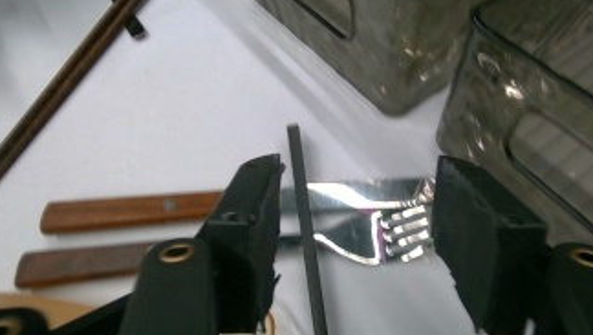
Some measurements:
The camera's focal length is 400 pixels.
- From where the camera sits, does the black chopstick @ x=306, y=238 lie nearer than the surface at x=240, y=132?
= yes
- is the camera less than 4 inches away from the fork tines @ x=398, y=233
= no
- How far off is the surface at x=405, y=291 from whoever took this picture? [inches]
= 6.4
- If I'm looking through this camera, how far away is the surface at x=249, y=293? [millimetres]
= 74
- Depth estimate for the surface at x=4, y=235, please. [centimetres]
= 20.3
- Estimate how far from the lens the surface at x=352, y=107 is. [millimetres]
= 217
